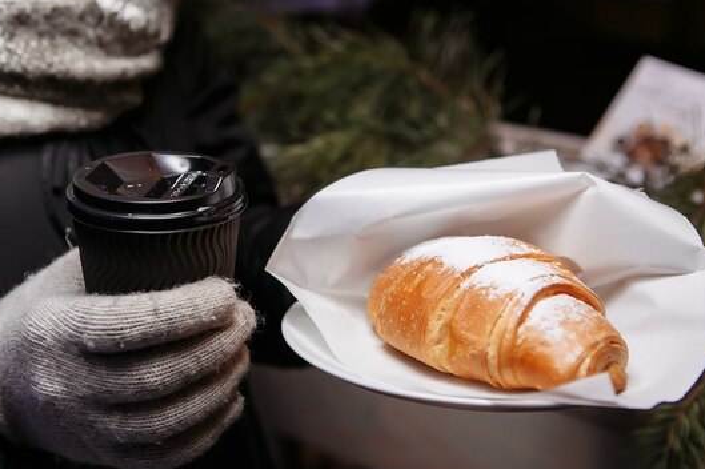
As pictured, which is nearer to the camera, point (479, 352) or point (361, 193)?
point (479, 352)

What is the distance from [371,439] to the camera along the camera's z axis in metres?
0.99

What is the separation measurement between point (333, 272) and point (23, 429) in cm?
26

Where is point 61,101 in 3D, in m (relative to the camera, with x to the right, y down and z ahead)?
(-0.27, -0.12, 0.74)

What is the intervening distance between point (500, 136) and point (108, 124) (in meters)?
0.45

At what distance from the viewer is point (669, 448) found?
0.62 meters

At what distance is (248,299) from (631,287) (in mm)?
291

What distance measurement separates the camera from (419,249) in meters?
0.62

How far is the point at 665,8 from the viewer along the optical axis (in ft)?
5.94

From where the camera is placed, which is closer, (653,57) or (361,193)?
(361,193)

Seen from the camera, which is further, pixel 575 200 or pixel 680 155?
pixel 680 155

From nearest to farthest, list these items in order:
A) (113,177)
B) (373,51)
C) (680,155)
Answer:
(113,177) < (680,155) < (373,51)

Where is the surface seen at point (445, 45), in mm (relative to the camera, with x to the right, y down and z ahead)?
(125, -253, 1073)

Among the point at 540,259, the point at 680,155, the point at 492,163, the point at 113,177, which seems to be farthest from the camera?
the point at 680,155

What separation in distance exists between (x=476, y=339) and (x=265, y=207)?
14.5 inches

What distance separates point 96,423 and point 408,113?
59cm

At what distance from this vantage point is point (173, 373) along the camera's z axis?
19.6 inches

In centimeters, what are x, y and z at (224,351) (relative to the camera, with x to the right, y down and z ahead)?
(-8, 8, 51)

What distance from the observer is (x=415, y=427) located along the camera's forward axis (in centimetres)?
94

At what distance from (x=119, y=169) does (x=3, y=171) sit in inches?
10.4

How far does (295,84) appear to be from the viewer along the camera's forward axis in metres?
1.10

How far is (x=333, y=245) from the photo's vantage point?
0.65 meters

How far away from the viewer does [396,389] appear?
1.69 feet
